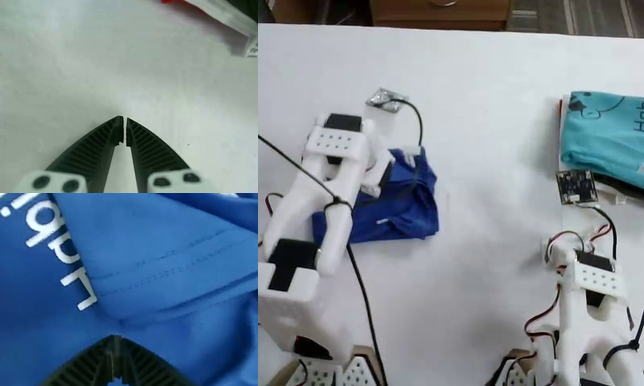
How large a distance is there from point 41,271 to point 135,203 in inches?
1.96

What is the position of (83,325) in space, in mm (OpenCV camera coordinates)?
(-21, 17, 137)

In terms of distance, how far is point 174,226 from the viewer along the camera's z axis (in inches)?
4.54

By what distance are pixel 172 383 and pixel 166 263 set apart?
0.047 meters

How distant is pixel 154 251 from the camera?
11.6cm

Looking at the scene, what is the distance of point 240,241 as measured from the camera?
11.4 cm

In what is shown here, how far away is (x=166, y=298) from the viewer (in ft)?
0.384

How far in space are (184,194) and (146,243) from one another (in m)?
0.024

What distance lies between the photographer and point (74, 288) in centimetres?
13.0

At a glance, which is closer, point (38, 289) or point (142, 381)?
point (142, 381)

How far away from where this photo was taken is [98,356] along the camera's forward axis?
11.1 centimetres

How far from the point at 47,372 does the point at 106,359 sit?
0.155 feet

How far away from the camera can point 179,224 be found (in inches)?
4.55

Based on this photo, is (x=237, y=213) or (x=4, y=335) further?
(x=4, y=335)

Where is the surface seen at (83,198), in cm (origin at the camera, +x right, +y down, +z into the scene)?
(-1.7, -3.5, 11.3)

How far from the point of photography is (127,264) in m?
0.116

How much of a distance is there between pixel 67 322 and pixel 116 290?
0.035 meters

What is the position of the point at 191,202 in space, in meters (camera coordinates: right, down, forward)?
(0.024, -0.034, 0.115)

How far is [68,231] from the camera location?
4.74 inches
